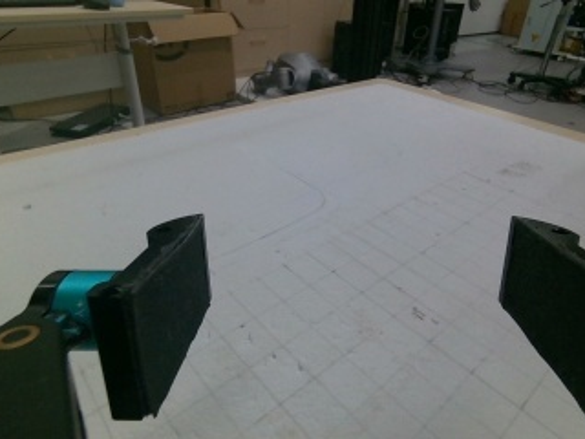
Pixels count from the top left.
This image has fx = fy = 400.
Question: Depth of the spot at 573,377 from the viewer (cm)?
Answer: ~7.1 centimeters

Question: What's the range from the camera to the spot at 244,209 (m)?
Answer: ~0.306 meters

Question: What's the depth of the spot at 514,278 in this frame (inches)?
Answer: ~3.6 inches

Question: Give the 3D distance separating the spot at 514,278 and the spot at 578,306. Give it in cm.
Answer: ~2.2 centimeters

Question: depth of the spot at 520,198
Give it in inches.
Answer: ~13.2 inches

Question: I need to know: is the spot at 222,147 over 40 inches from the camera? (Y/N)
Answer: N

